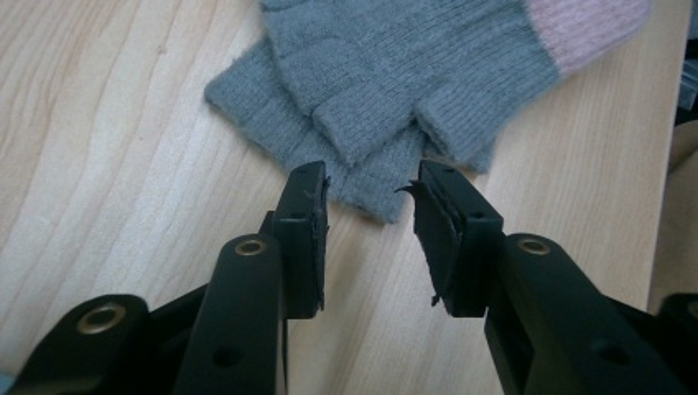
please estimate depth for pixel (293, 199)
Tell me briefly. Pixel (293, 199) is at a depth of 8.7 cm.
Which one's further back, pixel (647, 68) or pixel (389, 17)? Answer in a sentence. As for pixel (647, 68) and pixel (389, 17), the farther away is pixel (647, 68).
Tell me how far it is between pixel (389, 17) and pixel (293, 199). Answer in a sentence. The segment joining pixel (389, 17) and pixel (293, 199) has a length of 10.8 cm.
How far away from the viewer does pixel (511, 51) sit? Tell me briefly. The image puts pixel (511, 51) at a depth of 14.7 cm.
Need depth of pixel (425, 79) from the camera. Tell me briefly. Along the camera's viewing axis, pixel (425, 79) is 14.8 cm out.
